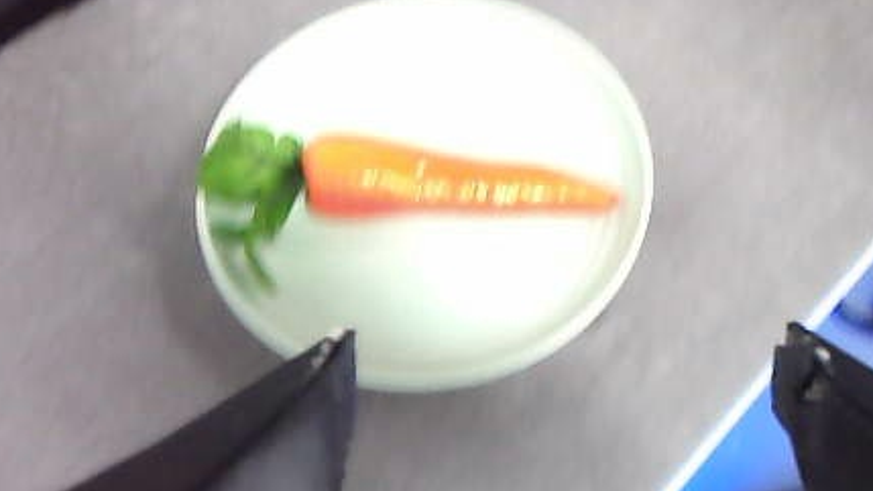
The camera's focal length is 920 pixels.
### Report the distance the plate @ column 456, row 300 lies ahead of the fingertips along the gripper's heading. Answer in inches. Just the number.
9.7

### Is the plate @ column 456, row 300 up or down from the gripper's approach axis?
down

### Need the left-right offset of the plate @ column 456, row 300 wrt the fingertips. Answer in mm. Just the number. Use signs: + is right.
-49

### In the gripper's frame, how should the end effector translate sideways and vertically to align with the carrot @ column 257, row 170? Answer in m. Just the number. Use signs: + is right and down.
[-0.136, 0.070]

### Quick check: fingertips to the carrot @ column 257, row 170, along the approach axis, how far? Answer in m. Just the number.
0.265

